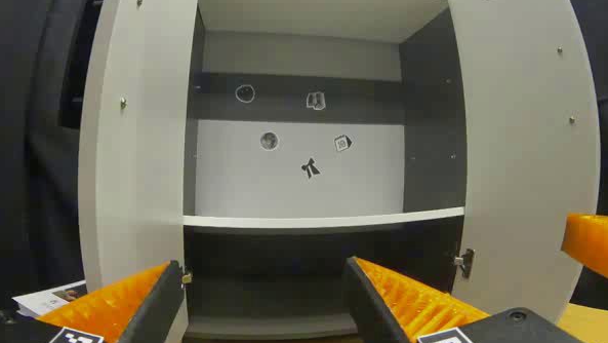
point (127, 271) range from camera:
206 millimeters
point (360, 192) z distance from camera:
747 millimeters
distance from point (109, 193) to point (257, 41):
610 millimeters
